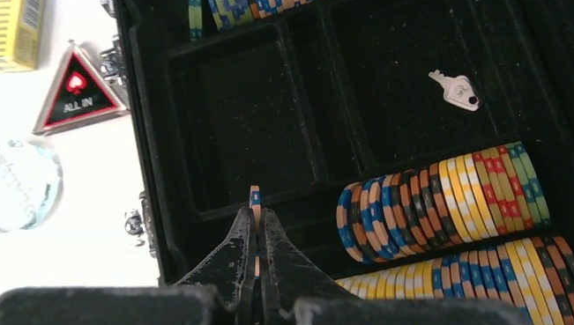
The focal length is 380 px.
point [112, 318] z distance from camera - 3.1 cm
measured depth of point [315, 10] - 21.5 cm
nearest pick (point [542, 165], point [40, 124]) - point [542, 165]
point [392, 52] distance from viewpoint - 22.2 cm
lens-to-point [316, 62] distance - 22.4 cm
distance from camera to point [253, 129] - 22.5 cm
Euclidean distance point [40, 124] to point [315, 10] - 19.5 cm
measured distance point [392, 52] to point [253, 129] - 9.1 cm
